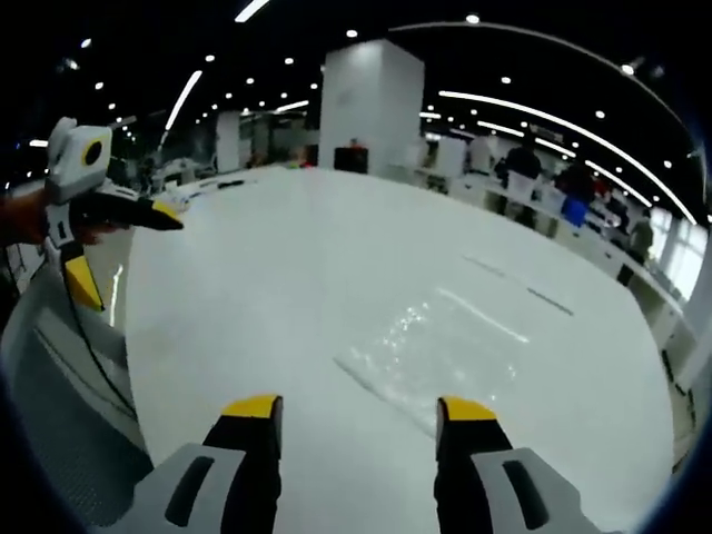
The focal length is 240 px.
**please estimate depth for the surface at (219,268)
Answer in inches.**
That's 13.6 in.

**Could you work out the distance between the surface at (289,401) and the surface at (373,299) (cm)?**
Just about 17.4 cm.

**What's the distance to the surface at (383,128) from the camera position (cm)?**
The surface at (383,128) sits about 209.2 cm away.

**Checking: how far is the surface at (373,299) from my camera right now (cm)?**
Roughly 31.3 cm from the viewpoint.

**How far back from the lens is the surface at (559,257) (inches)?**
The camera is 23.0 in from the surface at (559,257).

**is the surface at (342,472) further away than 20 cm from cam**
No.

